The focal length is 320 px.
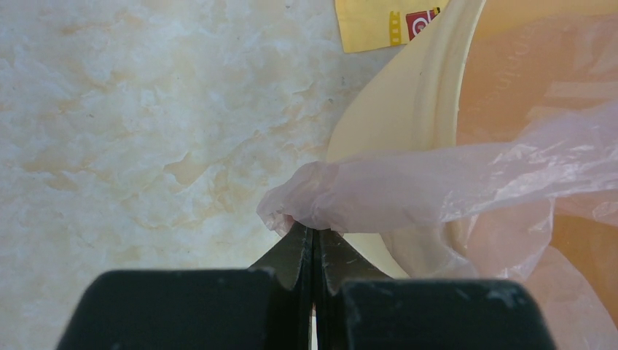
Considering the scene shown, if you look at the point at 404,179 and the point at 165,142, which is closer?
the point at 404,179

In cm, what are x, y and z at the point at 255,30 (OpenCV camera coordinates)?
(-6.1, -15.1, 32.7)

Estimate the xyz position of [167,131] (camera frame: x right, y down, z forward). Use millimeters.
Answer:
(-146, -43, 311)

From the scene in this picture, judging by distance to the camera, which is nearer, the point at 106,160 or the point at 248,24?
the point at 106,160

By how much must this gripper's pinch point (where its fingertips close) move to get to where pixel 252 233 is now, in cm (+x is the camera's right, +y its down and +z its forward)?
(-6.4, 4.1, 17.7)

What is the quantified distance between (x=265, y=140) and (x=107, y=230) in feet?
0.576

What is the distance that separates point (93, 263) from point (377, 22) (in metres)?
0.384

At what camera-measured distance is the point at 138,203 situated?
1.003 feet

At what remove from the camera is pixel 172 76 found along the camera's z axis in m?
0.312

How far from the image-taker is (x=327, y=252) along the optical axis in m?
0.091

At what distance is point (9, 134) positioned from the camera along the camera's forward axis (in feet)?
0.937

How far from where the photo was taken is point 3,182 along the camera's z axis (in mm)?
285

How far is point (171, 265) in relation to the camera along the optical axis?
1.020 ft

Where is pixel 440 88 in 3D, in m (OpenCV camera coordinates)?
(0.045, -0.031, 0.112)

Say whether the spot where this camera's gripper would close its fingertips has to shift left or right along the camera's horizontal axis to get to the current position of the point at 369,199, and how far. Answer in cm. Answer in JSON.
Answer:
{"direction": "right", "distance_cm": 1.9}

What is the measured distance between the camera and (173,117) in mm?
312

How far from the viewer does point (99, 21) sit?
300 millimetres

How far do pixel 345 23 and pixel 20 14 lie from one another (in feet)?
1.020

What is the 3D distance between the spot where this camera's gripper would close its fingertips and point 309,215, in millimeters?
33

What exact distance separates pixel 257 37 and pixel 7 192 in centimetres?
27.6

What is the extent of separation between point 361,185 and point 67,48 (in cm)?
33.6

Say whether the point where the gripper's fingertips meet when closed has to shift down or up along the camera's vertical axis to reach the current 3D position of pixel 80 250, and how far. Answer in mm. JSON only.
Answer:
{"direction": "down", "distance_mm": 52}

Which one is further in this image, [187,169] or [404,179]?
[187,169]

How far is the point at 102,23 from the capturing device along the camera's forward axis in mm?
301

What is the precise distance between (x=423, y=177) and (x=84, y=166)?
320 mm
